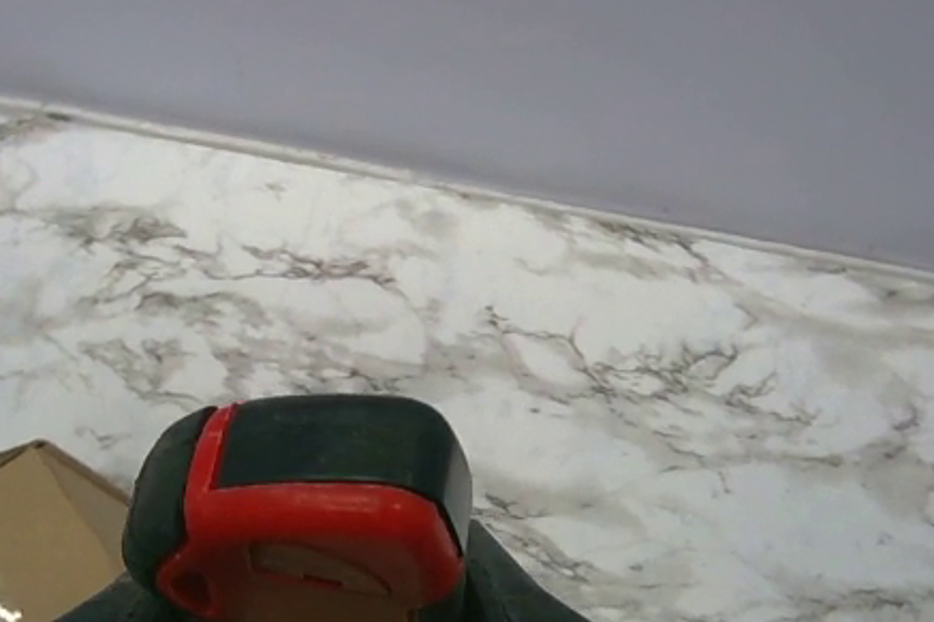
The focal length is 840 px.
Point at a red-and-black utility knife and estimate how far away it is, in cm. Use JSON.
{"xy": [302, 522], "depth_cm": 7.7}
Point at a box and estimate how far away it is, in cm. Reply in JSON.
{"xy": [16, 550], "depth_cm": 29.0}
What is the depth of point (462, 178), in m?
0.556
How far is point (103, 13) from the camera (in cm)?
51.7
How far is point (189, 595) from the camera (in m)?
0.094
